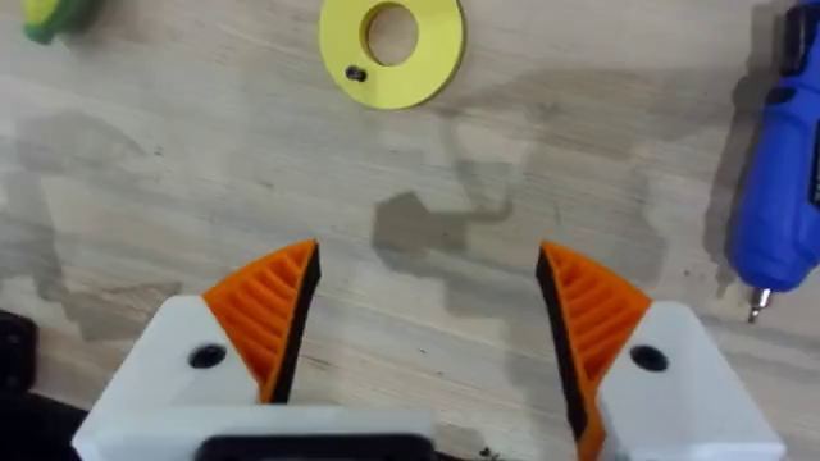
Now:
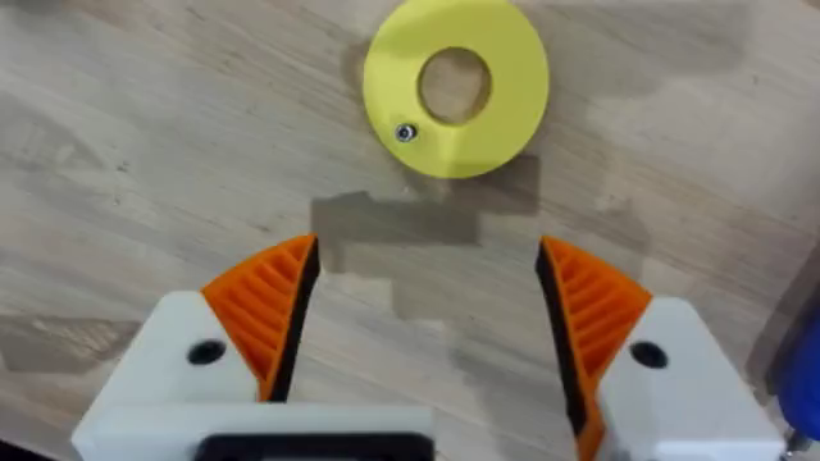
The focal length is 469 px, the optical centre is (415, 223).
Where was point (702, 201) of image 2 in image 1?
[619, 95]
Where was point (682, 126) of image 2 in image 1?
[583, 34]
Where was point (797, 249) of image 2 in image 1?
[717, 122]
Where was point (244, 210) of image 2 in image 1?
[249, 171]
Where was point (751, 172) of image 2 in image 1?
[654, 61]
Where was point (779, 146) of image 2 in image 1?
[672, 35]
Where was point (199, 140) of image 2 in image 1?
[210, 119]
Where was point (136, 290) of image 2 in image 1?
[176, 253]
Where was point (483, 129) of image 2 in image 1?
[417, 63]
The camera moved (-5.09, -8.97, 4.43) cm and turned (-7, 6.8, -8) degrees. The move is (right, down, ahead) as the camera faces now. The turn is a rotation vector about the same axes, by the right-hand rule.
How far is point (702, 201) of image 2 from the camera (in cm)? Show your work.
Match in image 1: (619, 95)
Lens distortion: small
Corrected for the turn = (619, 95) rotated by (7, -6.8, 8) degrees = (581, 65)
Parallax in y = 65 - 201 = -136 px
Pixels from centre = 65 - 223 = -158 px
Depth = (focal length * move down - pixels from centre * move ahead) / parallax = (469 * (-8.97) - (-158) * 4.43) / (-136) = (-4206.93 - (-699.94)) / (-136) = -3506.99 / (-136) = 25.8 cm
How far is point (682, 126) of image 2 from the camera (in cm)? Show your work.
Match in image 1: (583, 34)
Lens distortion: small
Corrected for the turn = (583, 34) rotated by (7, -6.8, 8) degrees = (559, -5)
Parallax in y = -5 - 126 = -131 px
Pixels from centre = -5 - 223 = -228 px
Depth = (focal length * move down - pixels from centre * move ahead) / parallax = (469 * (-8.97) - (-228) * 4.43) / (-131) = (-4206.93 - (-1010.04)) / (-131) = -3196.89 / (-131) = 24.4 cm
